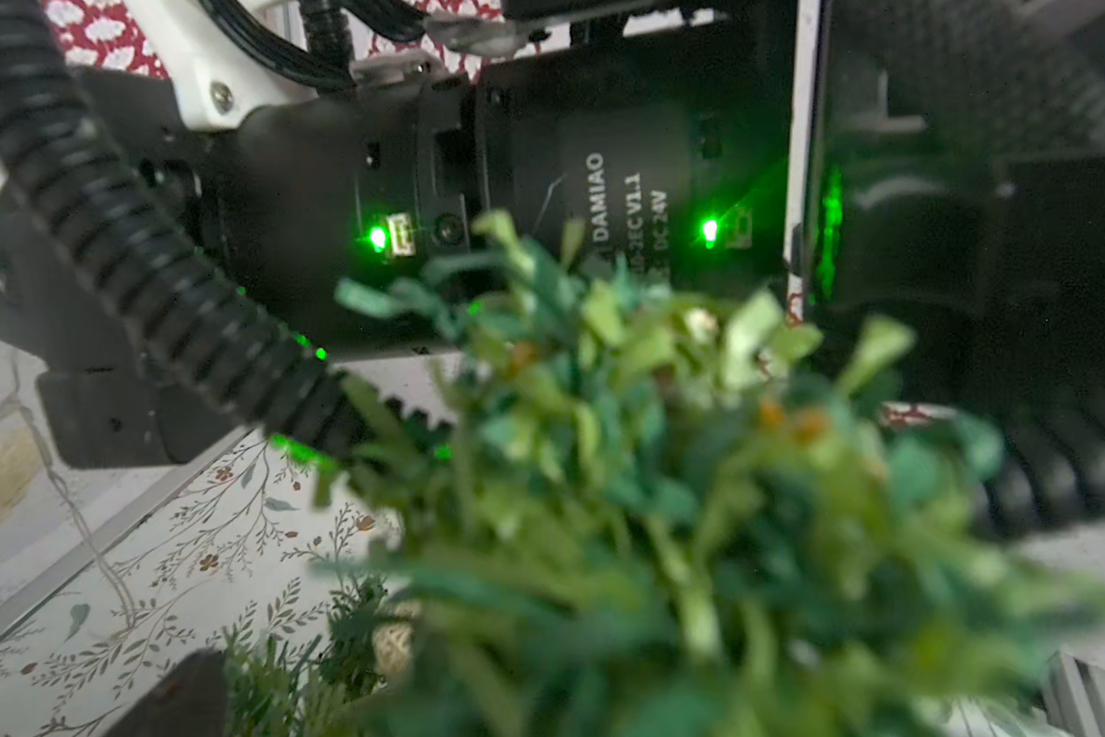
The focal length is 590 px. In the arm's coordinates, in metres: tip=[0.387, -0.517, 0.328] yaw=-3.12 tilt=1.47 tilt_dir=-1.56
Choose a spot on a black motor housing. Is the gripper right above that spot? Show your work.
Black motor housing: pixel (634, 191)
Going straight down, the gripper lands: below the picture
Error right in the picture ≈ 0.018 m
Error up in the picture ≈ 0.034 m
Picture right, in the arm's axes = (cos(yaw), sin(yaw)) = (cos(-3.12), sin(-3.12)) = (-1.000, -0.022)
Picture up, in the arm's axes = (-sin(yaw), cos(yaw)) = (0.022, -1.000)
Move = error right · picture right + error up · picture up = 0.018 · (-1.000, -0.022) + 0.034 · (0.022, -1.000) = (-0.017, -0.034) m
New position = tip + move = (0.387, -0.517) + (-0.017, -0.034) = (0.370, -0.551) m
Length of the move = √((-0.017)² + (-0.034)²) = 0.038 m
Lined up (within 0.02 m)? 0.038 ≥ 0.02, so no
